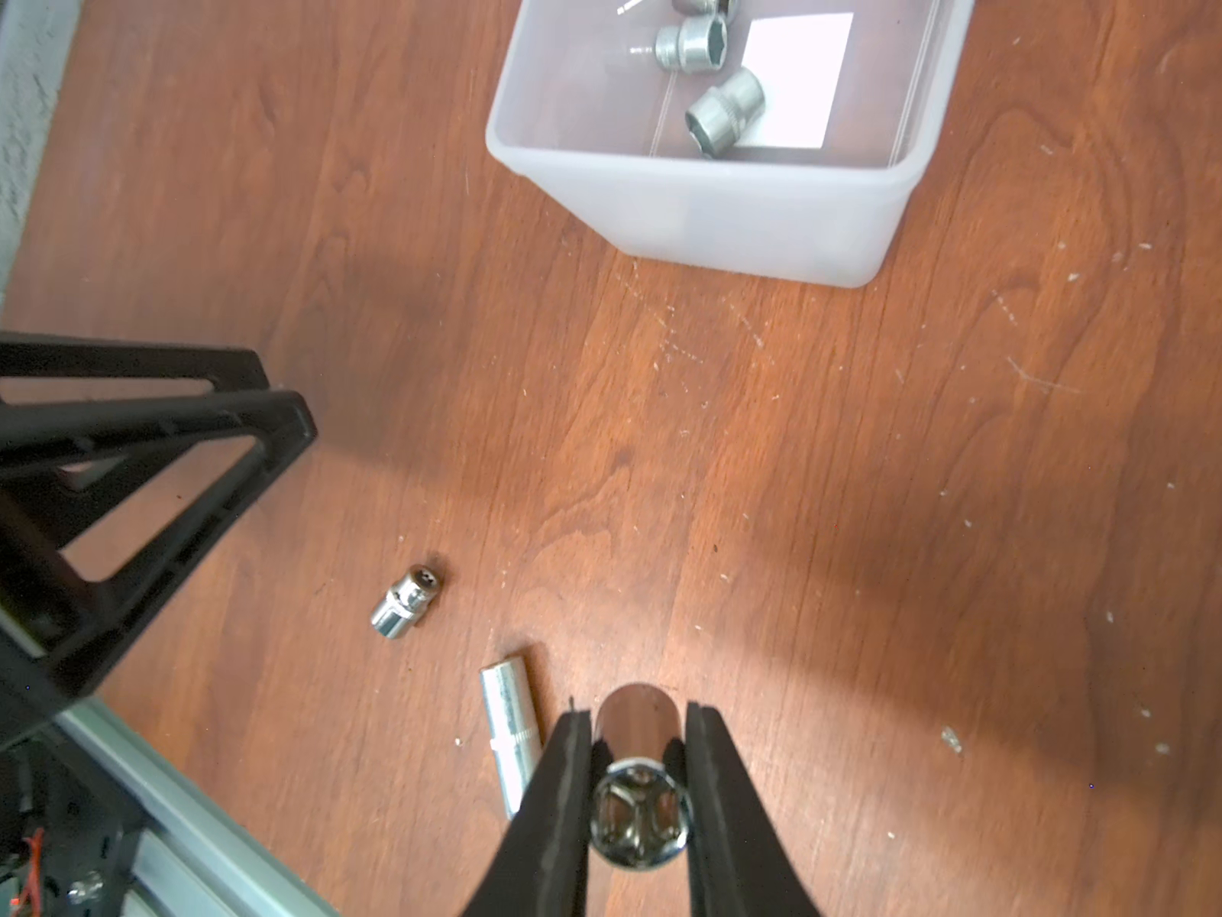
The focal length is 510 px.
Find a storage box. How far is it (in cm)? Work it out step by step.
Position in the image: (796, 215)
Endpoints: (487, 143), (935, 143)
Size in pixels = 935 - 487 = 448 px
Physical size ≈ 10.7 cm
Depth = focal length × physical size / size in pixels = 510 × 10.7 / 448 = 12.2 cm
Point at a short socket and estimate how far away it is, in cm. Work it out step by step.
Position in the image: (729, 106)
Endpoints: (696, 140), (758, 81)
Size in pixels = √((758 - 696)² + (140 - 81)²) = 86 px
Physical size ≈ 2.8 cm
Depth = focal length × physical size / size in pixels = 510 × 2.8 / 86 = 16.6 cm
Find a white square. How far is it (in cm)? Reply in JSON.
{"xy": [796, 46], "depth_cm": 18.3}
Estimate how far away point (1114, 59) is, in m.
0.150
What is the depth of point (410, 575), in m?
0.209
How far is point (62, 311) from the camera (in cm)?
38.0
